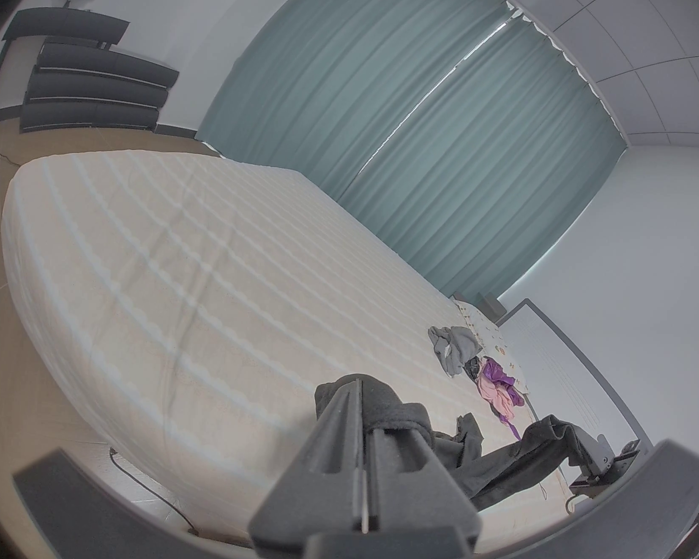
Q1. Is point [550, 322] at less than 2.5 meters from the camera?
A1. yes

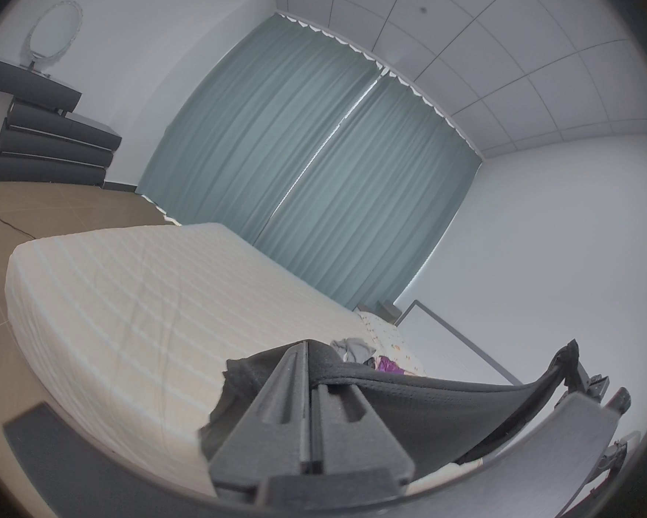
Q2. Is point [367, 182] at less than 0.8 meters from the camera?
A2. no

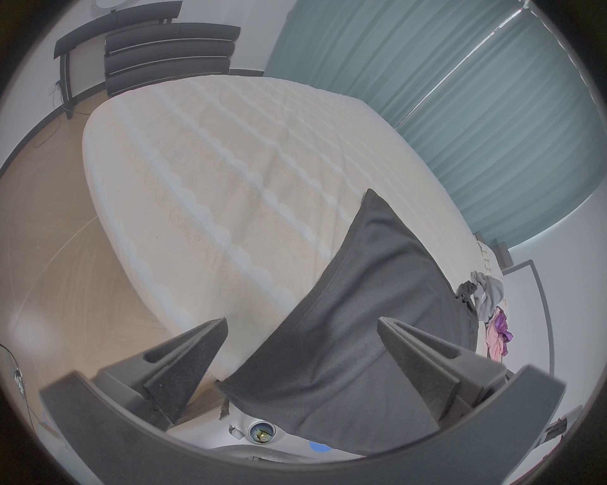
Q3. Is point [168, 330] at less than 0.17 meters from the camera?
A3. yes

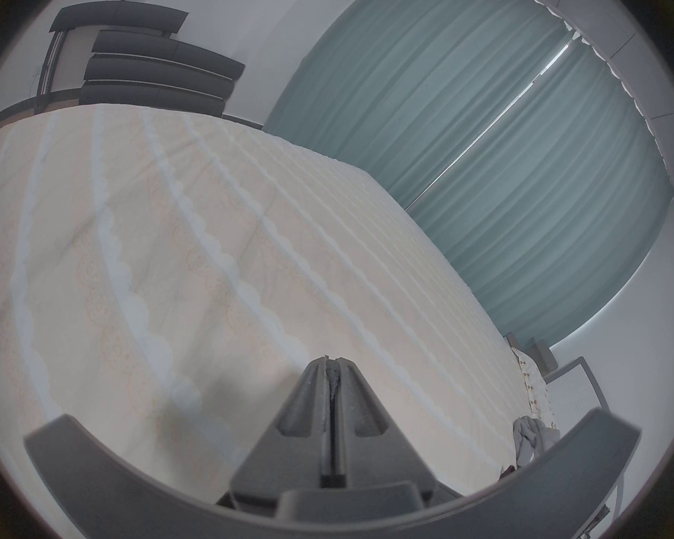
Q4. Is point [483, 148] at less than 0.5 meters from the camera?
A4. no

